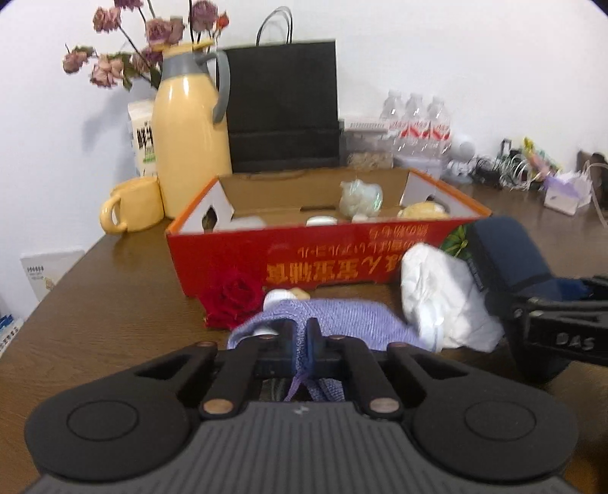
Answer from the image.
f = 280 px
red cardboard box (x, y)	(x=304, y=254)
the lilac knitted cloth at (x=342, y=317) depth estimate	19 centimetres.
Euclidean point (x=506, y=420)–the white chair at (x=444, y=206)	No white chair in view.
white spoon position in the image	Not in this picture.
